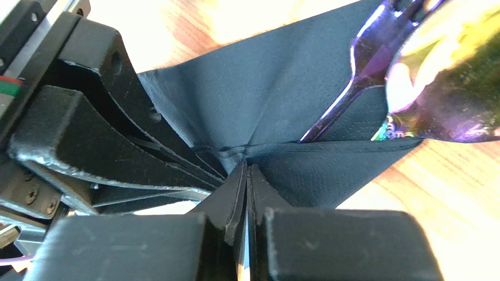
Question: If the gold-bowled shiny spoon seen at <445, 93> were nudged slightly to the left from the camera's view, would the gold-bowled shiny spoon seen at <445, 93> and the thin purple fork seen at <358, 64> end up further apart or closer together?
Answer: closer together

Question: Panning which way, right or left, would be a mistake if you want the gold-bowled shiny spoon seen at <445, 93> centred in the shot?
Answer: left

